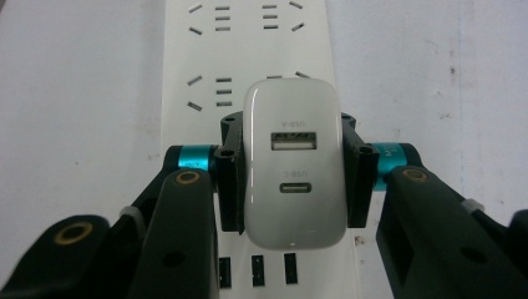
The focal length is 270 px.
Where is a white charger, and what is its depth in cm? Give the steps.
Position in the image: (295, 193)
Edge pixels: (293, 78), (296, 248)
Apparent size = sqrt((296 - 293)^2 + (248 - 78)^2) = 170 px
True size ≈ 5.8 cm
Distance = focal length * true size / apparent size = 270 * 5.8 / 170 = 9.2 cm
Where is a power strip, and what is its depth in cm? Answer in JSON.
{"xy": [239, 41], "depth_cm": 13.9}
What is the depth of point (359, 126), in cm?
16.1
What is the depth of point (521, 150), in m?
0.160
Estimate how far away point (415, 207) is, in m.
0.064
